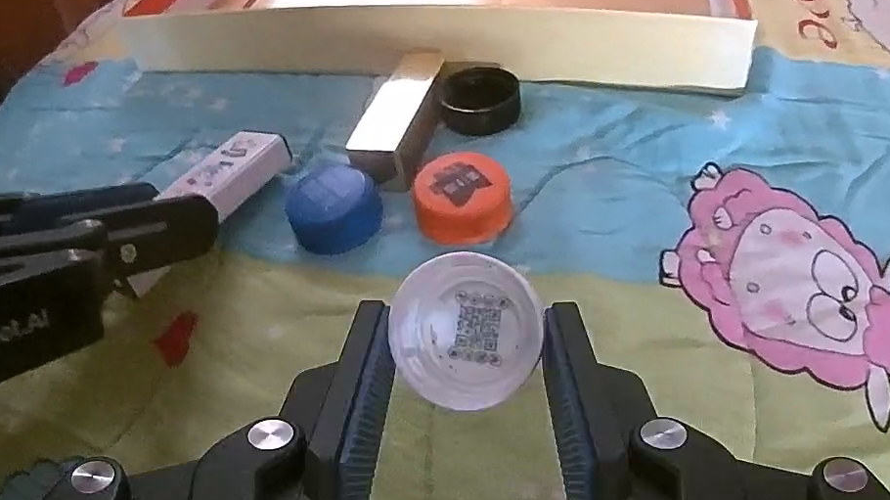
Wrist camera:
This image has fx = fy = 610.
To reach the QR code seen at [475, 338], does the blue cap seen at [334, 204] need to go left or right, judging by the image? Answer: Right.
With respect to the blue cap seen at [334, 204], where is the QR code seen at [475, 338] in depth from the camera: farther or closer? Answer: Closer.
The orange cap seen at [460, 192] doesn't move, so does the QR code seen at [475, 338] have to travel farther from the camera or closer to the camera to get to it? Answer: Farther.
